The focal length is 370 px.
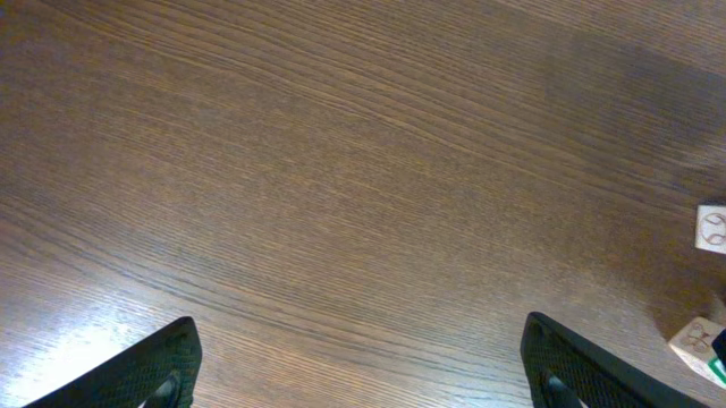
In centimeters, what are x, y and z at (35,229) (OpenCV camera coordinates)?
(-24.1, 1.8, 26.7)

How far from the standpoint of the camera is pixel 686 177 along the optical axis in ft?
0.850

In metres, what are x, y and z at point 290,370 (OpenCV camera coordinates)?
(-0.054, 0.122, 0.270)

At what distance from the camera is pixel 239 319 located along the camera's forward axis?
0.269 meters

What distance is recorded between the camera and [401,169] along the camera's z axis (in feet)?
0.857

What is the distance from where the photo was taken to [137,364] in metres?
0.070

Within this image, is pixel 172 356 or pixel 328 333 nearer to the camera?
pixel 172 356

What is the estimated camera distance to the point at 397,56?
0.257m

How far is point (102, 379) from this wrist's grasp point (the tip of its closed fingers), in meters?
0.055

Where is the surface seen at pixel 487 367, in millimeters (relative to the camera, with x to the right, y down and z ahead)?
(90, 120, 268)

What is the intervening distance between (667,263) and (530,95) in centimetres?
15.7

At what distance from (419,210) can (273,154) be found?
11.0 centimetres

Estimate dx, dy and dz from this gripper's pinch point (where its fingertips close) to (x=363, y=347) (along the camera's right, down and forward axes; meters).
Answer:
(0.001, 0.071, 0.173)

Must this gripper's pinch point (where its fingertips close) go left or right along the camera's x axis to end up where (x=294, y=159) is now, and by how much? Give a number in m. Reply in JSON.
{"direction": "left", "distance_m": 0.049}

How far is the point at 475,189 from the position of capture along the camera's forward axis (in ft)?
0.857

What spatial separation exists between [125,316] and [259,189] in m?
0.138

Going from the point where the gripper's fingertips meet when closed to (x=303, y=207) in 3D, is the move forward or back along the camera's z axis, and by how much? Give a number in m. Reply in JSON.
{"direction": "forward", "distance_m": 0.168}

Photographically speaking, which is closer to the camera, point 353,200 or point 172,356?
point 172,356

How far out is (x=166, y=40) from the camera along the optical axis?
258 millimetres

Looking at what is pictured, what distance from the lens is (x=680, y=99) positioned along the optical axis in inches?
10.08

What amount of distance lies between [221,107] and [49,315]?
20.2 centimetres

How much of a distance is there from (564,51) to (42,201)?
38.9cm

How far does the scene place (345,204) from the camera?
263mm

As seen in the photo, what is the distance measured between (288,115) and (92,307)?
8.01 inches
